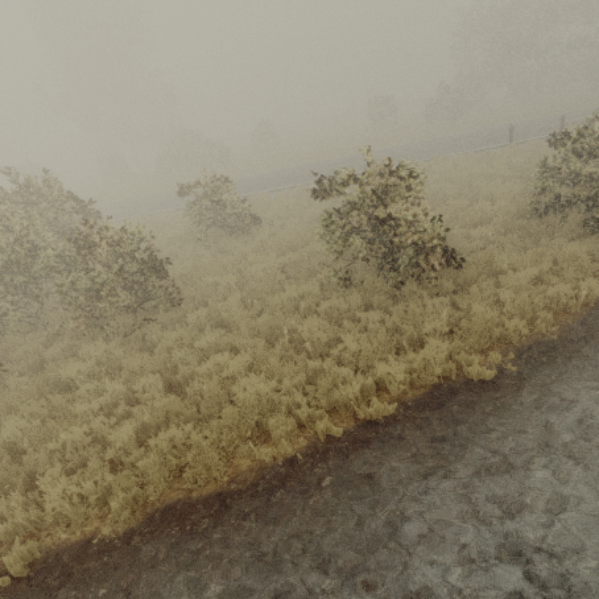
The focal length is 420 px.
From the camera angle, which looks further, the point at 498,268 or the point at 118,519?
the point at 498,268

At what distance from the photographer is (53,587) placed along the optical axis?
458 cm

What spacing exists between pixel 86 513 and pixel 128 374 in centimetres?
303

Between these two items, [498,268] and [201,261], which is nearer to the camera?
[498,268]

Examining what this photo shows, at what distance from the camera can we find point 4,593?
4.63 metres

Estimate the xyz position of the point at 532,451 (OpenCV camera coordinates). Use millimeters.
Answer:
(2884, 1894, 5120)

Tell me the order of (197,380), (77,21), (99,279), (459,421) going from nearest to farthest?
(459,421) → (197,380) → (99,279) → (77,21)

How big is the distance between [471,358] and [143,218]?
54.8ft

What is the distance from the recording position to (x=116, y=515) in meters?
5.13

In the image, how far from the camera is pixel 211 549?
15.3 ft

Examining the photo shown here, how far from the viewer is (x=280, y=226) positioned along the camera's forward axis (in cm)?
1554

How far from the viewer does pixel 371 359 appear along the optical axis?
22.9 feet

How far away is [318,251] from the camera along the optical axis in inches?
491

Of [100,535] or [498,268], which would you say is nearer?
[100,535]

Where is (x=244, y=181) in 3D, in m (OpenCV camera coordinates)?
(-3.30, -7.09, 26.01)

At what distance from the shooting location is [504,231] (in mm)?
10850

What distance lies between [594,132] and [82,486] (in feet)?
39.4

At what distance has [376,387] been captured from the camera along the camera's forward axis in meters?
6.63

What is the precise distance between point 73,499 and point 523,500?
551cm

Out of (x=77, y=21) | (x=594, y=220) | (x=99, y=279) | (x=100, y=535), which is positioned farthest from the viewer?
(x=77, y=21)

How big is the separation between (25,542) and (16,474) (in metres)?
1.56

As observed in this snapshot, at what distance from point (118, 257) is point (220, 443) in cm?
595
